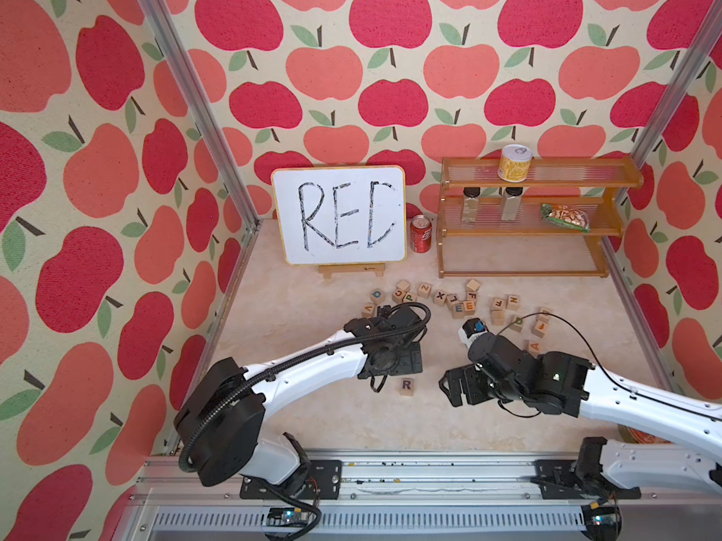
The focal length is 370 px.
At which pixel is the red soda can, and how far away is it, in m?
(421, 228), 1.069 m
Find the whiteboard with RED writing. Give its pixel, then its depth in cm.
(332, 215), 99.2 cm
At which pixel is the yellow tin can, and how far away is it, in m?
(513, 168), 0.883 m
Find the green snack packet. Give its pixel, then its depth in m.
(574, 218), 0.952 m
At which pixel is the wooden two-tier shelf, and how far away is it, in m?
(556, 222), 0.965 m
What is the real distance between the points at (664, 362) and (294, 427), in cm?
95.1
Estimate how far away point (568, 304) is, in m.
1.03
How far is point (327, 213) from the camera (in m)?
0.99
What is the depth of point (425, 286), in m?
1.03
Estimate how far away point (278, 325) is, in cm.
98.1
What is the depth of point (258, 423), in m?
0.42
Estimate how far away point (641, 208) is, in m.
1.07
